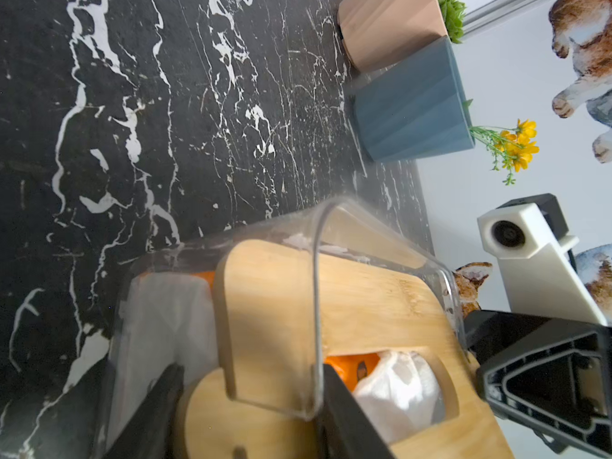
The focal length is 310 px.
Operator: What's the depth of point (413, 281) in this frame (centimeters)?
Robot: 19.6 centimeters
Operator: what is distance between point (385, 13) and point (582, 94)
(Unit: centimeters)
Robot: 47.4 centimeters
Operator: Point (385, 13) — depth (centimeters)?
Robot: 40.6 centimeters
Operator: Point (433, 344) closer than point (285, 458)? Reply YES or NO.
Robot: NO
